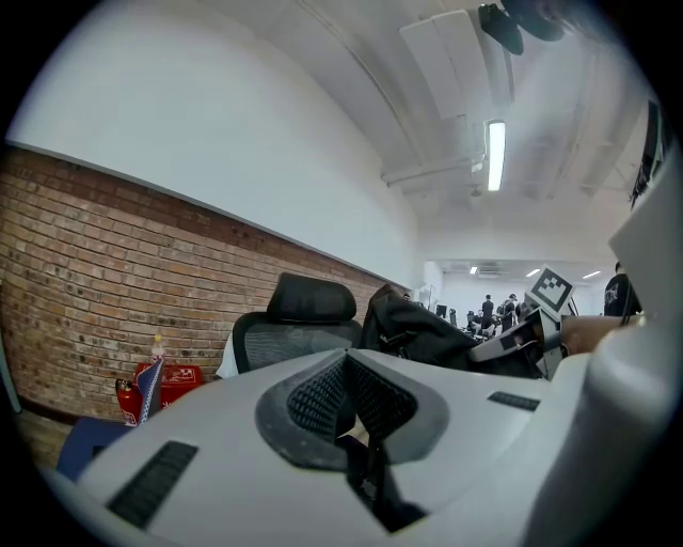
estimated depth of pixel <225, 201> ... 2.3 ft
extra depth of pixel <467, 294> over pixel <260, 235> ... 13.1 ft
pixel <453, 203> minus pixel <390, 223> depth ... 2.0 ft
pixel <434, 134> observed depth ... 5.0 ft
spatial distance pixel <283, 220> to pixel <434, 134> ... 7.2 ft
